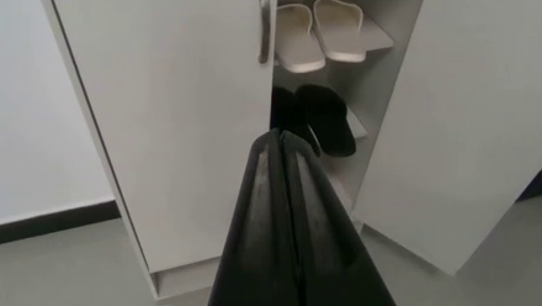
the depth at the point at column 202, row 122?
approx. 52.9 cm
Tell me the distance from the camera to the point at column 174, row 17.
approx. 41.8 cm
how about the point at column 42, row 121, is it farther than 100 cm from the camera
Answer yes or no.
no
What's the depth of the point at column 5, row 141 in this frame?
approx. 74.0 cm
How long would a straight line from the point at column 42, row 121 to the point at column 154, row 33 be?
approx. 44.7 cm
How far away from the viewer does the point at column 128, row 185 sit?
approx. 56.0 cm
Is distance camera to the point at column 505, row 9 smaller than 25 cm? Answer yes or no.
no
